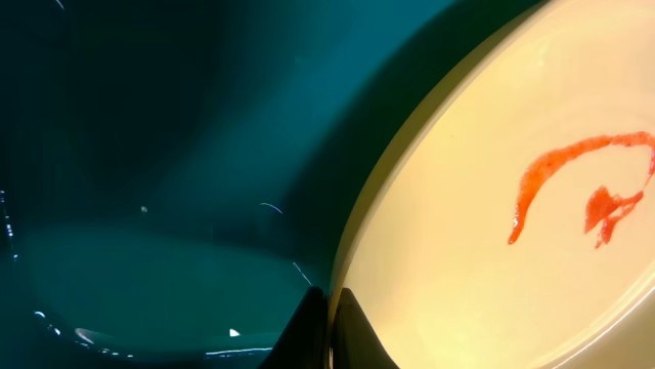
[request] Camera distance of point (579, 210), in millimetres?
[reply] Approximately 123mm.
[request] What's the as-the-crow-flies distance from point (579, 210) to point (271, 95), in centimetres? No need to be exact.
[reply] Approximately 12cm.
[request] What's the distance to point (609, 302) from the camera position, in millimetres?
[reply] Approximately 156mm.
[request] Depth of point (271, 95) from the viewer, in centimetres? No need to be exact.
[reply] Approximately 8cm.
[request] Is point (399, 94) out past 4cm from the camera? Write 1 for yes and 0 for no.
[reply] 1
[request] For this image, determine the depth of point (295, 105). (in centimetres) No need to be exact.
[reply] Approximately 8cm.
